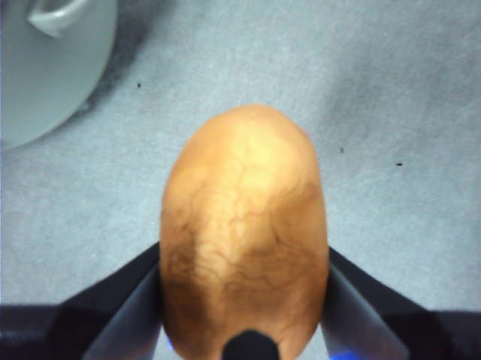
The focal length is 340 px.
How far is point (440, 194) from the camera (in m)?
0.312
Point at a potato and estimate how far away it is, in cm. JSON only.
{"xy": [244, 262], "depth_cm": 8.0}
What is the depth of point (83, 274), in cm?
32.1
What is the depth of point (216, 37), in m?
0.317
